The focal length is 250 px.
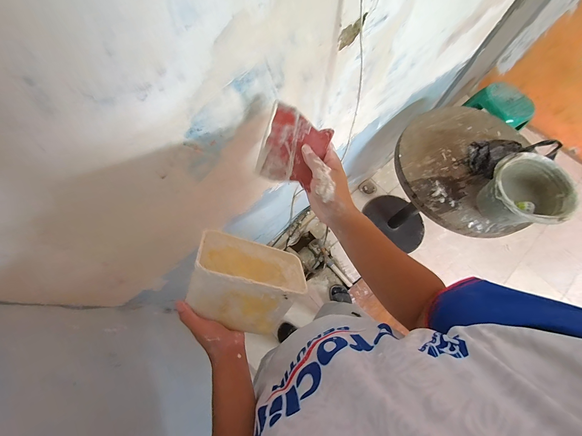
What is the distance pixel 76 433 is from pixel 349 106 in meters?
0.870

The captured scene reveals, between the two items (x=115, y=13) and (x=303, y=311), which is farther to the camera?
(x=303, y=311)

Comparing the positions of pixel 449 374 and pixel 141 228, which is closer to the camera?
pixel 449 374

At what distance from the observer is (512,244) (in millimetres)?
1621

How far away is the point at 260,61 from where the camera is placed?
37.4 centimetres

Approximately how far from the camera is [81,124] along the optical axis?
268 mm

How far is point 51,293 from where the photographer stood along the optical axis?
1.402 feet

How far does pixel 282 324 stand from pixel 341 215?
124.6cm

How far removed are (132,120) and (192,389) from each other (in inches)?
26.54

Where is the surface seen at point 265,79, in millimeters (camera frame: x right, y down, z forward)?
(-43, -231, 409)

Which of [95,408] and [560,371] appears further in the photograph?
[95,408]

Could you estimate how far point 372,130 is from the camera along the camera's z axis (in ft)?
3.516

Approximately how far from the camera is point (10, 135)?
233 millimetres

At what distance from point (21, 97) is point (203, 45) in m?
0.188

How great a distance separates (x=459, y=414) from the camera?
178 mm

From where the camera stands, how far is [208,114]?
15.06 inches

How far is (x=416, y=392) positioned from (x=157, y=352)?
65.1 centimetres

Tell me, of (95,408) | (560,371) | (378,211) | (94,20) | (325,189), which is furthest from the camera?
(378,211)

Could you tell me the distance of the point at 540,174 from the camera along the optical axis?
84.5 centimetres

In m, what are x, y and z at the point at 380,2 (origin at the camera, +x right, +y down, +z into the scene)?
(0.167, -0.402, 0.458)

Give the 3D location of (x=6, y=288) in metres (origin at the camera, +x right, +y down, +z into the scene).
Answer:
(-0.409, 0.102, 0.354)

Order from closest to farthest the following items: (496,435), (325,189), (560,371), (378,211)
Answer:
(496,435), (560,371), (325,189), (378,211)

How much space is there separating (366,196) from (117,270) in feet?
5.195
